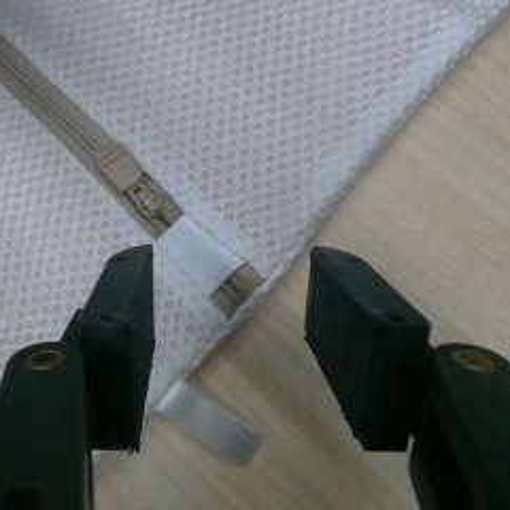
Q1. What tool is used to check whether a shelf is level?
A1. A spirit level

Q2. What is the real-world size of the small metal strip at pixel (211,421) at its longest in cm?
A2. 3.1 cm

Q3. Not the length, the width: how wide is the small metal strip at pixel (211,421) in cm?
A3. 1.2 cm

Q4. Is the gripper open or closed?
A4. The gripper is open.

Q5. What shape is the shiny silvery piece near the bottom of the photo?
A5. A flat rectangular strip

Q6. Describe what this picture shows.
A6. A white mesh fabric item with a beige zipper lies on a light wood-grain surface, with two black gripper fingers in the foreground.

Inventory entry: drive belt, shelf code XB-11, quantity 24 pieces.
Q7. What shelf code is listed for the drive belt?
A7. The shelf code is XB-11.

